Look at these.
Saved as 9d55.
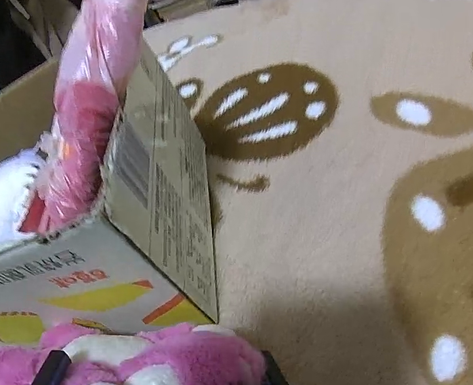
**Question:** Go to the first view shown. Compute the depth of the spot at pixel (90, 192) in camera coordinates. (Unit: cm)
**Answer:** roughly 13.1 centimeters

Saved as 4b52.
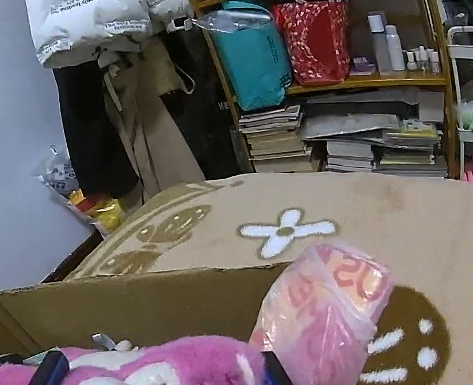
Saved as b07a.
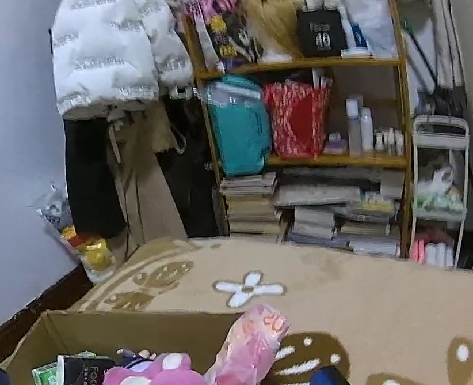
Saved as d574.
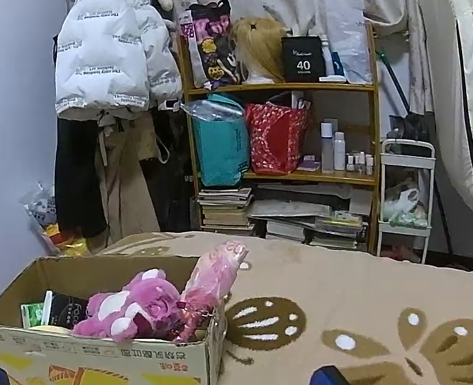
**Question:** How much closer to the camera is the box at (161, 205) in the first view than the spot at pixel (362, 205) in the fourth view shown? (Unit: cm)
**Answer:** 115.8 centimeters

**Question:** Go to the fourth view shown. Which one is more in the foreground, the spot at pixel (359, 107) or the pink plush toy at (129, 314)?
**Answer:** the pink plush toy at (129, 314)

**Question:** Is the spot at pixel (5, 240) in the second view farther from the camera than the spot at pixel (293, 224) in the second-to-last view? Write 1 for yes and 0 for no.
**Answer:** 0

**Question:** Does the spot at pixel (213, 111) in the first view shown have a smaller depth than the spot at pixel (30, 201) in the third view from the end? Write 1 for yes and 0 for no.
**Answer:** 1

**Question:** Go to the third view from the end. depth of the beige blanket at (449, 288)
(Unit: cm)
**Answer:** roughly 27.0 centimeters

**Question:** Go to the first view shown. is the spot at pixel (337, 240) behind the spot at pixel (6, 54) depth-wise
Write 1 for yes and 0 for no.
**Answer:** 0

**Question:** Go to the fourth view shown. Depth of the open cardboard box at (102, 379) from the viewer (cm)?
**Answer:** roughly 28.5 centimeters

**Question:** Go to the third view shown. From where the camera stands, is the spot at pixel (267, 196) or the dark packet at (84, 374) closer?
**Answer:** the dark packet at (84, 374)

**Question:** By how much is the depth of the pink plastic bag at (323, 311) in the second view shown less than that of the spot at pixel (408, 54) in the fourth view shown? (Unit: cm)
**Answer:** 114.1 centimeters

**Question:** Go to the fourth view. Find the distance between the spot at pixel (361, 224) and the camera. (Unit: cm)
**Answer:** roughly 128.2 centimeters

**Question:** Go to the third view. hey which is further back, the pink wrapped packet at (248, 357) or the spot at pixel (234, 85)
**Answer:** the spot at pixel (234, 85)

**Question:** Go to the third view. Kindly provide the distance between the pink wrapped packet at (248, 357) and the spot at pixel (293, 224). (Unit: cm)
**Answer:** roughly 109.1 centimeters

